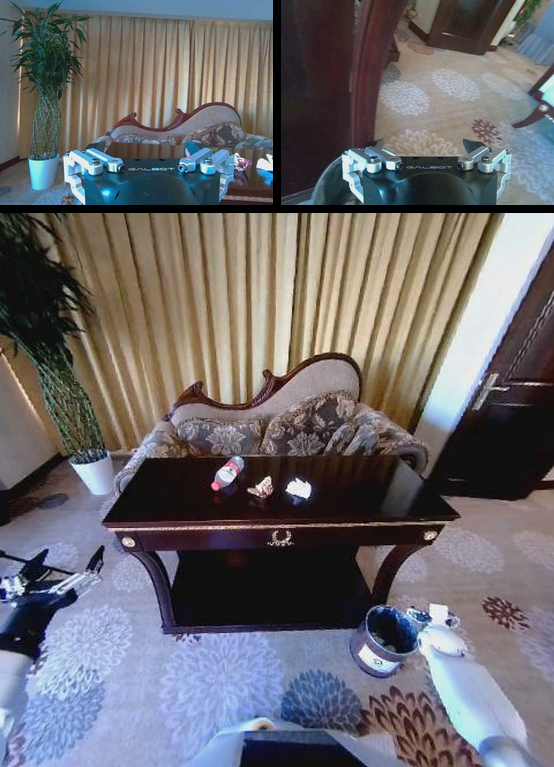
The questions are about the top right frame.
[request] Which is at less depth: the curved table leg near x=368, y=72 or point x=511, y=82?
[reply] the curved table leg near x=368, y=72
[request] Of the two, point x=431, y=49 and point x=521, y=140, which one is farther back?
[reply] point x=431, y=49
[request] Does point x=360, y=139 or point x=476, y=117 sit farther from the camera?
[reply] point x=476, y=117
